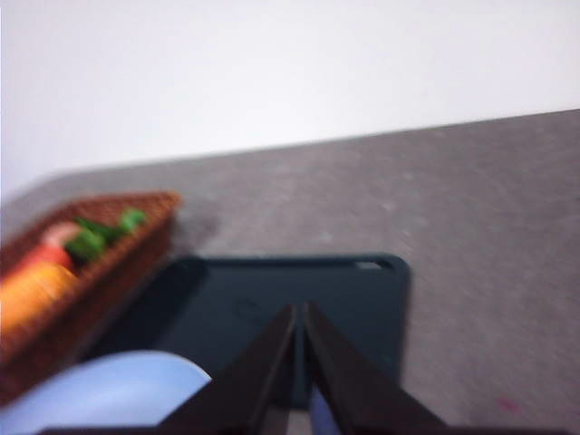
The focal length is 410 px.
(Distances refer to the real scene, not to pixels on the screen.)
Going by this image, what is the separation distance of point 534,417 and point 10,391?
0.367m

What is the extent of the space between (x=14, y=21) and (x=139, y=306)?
0.715 m

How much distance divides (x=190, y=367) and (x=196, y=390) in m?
0.017

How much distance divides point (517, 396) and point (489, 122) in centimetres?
50.2

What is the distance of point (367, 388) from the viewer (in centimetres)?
7.5

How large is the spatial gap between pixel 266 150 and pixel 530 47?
444mm

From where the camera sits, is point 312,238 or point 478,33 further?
point 478,33

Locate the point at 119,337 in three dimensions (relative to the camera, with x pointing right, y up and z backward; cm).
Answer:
(-15.7, -10.7, -36.2)

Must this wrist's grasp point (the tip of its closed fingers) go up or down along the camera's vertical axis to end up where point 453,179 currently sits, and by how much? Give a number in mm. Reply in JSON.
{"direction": "up", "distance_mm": 73}

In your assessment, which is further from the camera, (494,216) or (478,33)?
(478,33)

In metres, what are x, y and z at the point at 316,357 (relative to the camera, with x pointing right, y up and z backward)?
(0.004, -0.031, -0.089)

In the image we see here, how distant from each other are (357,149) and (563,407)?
48.7cm

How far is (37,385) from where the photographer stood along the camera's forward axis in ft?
1.108

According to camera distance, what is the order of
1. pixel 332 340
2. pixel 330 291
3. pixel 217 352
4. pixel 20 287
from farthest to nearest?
pixel 20 287 → pixel 330 291 → pixel 217 352 → pixel 332 340

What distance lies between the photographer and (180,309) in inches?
14.88

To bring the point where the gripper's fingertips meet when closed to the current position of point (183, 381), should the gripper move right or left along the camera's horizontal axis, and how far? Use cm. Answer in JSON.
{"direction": "left", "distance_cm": 7.9}

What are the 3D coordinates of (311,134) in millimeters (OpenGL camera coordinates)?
(25, 146, -729)

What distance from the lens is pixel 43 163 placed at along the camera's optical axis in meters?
0.953

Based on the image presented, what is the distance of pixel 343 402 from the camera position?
71 mm

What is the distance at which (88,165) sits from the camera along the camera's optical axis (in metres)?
0.919

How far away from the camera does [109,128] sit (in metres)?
0.848

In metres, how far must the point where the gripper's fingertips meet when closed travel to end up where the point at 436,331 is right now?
0.202

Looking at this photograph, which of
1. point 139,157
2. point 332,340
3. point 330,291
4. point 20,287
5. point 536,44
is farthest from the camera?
point 139,157

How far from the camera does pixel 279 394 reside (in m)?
0.088

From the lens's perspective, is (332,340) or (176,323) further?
(176,323)

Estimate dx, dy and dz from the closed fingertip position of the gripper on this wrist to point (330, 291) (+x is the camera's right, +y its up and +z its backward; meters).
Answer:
(0.028, -0.035, -0.229)

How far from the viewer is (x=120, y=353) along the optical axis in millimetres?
343
